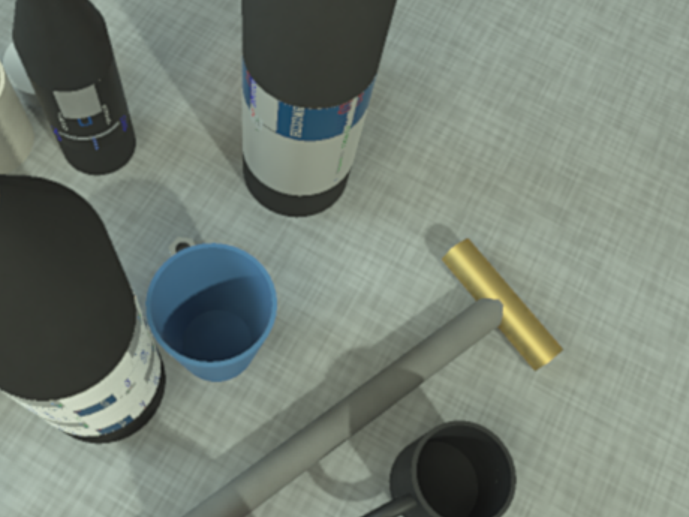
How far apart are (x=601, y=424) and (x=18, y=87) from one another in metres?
0.526

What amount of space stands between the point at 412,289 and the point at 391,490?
15.4 cm

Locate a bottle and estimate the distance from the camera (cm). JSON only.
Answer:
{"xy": [26, 292], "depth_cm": 27.5}

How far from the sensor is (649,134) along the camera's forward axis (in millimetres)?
663

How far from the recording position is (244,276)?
490 mm

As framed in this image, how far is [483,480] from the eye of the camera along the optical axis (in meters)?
0.513

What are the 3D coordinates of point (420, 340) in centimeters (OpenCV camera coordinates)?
(5.8, 6.3, 56.4)

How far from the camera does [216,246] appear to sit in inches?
18.43

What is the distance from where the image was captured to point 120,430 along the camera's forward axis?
0.480m

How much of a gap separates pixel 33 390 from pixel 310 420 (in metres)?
0.235

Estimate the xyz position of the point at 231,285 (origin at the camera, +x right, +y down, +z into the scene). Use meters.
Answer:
(-0.080, 0.019, 0.511)

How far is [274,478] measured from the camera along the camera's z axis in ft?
1.602

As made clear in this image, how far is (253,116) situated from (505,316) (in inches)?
9.37

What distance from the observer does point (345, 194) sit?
603 millimetres

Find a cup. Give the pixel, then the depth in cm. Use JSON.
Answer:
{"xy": [211, 309], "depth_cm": 54.6}

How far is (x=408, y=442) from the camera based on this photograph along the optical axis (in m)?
0.533
